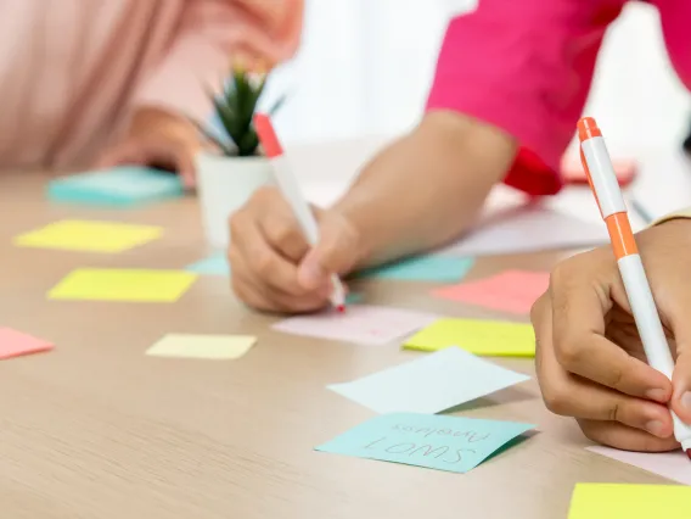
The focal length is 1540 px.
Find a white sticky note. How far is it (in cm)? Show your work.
Location: (430, 383)
Edges: (332, 390), (529, 378)
Size in the image = √((529 − 332)² + (390 − 378)²) = 197 px
True size ≈ 8.9 cm
Depth = focal length × true size / size in the image = 1540 × 8.9 / 197 = 69.6 cm
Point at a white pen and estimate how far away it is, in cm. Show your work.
Location: (293, 196)
Edges: (257, 113), (344, 308)
Size in the image = √((344 − 257)² + (308 − 113)²) = 214 px
True size ≈ 11.5 cm
Depth = focal length × true size / size in the image = 1540 × 11.5 / 214 = 82.8 cm
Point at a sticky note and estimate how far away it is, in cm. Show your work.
Location: (427, 440)
Edges: (318, 447), (532, 428)
Size in the image = √((532 − 318)² + (447 − 428)²) = 215 px
True size ≈ 9.0 cm
Depth = focal length × true size / size in the image = 1540 × 9.0 / 215 = 64.5 cm
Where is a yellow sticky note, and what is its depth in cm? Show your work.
Location: (123, 285)
Edges: (52, 288), (196, 278)
Size in the image = √((196 − 52)² + (288 − 278)²) = 144 px
True size ≈ 8.2 cm
Depth = focal length × true size / size in the image = 1540 × 8.2 / 144 = 87.7 cm
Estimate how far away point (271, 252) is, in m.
0.821
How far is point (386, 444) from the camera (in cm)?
64.0
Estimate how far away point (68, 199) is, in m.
1.173
